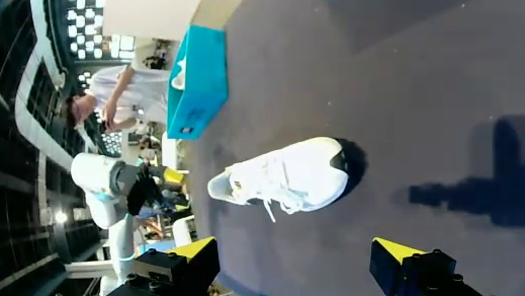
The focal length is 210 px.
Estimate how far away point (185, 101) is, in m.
0.551
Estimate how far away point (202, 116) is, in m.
0.669
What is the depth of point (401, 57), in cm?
22.5
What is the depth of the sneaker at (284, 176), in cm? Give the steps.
Actual size ≈ 9.5 cm
Edge pixels: (275, 150), (296, 212)
Size in pixels = √((296 - 275)² + (212 - 150)²) = 65 px
Distance = focal length · actual size / size in pixels = 210 · 9.5 / 65 = 30.7 cm
